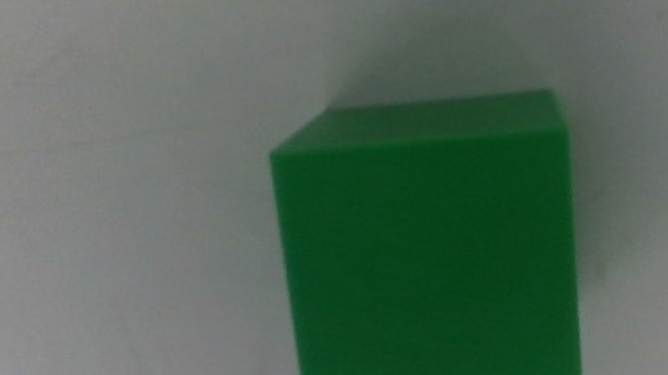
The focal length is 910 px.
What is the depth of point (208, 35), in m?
0.190
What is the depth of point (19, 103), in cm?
19.7
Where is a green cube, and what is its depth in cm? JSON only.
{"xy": [424, 184], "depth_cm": 14.1}
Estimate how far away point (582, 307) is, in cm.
19.7
